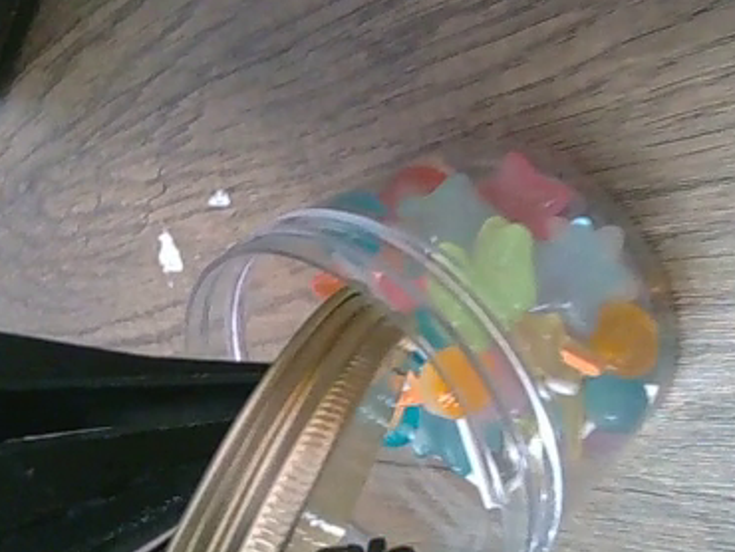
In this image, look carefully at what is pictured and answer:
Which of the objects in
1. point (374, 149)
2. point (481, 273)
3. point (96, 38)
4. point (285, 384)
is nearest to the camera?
point (285, 384)

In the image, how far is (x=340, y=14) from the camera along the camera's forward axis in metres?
0.185

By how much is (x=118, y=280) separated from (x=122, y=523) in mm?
200

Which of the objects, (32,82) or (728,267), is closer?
(728,267)

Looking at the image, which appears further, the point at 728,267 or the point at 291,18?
the point at 291,18

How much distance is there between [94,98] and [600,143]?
7.22 inches

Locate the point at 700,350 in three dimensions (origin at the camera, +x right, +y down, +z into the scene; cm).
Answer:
(6.8, 1.5, 15.8)

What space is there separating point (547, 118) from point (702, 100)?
3.1 cm

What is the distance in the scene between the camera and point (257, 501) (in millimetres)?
104

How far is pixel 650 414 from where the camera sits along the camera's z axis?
6.54 inches

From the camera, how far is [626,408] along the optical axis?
0.156 meters

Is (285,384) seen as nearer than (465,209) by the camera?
Yes

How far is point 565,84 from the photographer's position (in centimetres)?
15.6

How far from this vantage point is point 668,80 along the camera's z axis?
0.143 metres

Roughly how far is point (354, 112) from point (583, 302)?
0.260 ft

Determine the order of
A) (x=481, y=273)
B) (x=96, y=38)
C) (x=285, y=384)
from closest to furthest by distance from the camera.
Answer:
(x=285, y=384)
(x=481, y=273)
(x=96, y=38)

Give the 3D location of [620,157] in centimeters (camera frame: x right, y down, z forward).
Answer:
(5.0, -2.3, 15.4)

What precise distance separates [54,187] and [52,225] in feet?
0.069

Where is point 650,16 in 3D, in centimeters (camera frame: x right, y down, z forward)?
(5.0, -4.6, 14.1)

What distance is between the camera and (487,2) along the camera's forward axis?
16.0 cm

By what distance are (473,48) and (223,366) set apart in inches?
3.31

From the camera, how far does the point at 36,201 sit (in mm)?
327

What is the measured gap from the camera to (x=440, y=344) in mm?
124
